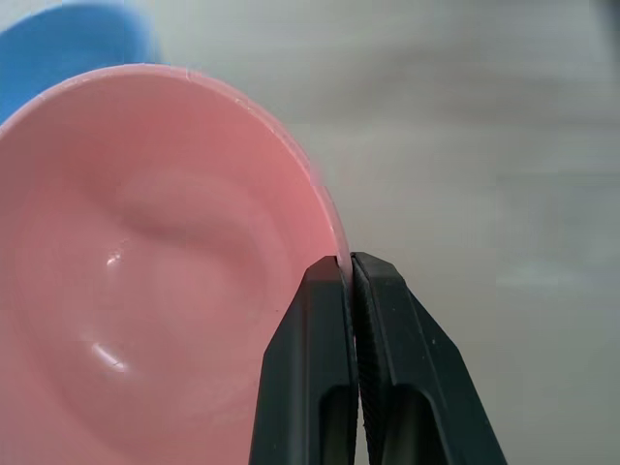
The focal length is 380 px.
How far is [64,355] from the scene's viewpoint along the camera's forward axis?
14.2cm

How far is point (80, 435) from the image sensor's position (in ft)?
0.442

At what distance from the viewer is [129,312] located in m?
0.145

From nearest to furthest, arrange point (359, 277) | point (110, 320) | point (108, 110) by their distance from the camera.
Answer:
point (359, 277)
point (108, 110)
point (110, 320)

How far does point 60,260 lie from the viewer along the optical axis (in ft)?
0.470

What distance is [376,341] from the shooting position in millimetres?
65

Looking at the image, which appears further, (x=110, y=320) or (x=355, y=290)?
(x=110, y=320)

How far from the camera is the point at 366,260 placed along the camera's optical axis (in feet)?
0.275

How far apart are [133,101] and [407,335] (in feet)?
0.311

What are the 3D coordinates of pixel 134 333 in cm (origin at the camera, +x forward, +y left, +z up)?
(14.4, 6.7, -3.8)

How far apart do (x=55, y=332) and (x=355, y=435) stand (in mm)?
131

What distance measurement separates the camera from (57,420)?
135 millimetres

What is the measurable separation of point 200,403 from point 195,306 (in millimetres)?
34

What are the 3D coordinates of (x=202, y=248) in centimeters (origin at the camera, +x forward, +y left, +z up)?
(14.0, 3.9, -0.5)

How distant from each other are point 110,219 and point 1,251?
36 mm

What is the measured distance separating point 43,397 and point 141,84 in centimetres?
11.8

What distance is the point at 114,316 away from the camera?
14.5cm

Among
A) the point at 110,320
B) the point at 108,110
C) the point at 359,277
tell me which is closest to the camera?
the point at 359,277

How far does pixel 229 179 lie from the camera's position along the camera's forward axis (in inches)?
4.95

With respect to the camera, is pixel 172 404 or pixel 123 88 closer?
pixel 123 88

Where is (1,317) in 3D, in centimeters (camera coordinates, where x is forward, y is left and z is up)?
(13.4, 11.0, -2.9)

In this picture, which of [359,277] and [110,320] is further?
[110,320]

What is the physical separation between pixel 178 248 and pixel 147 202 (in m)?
0.020
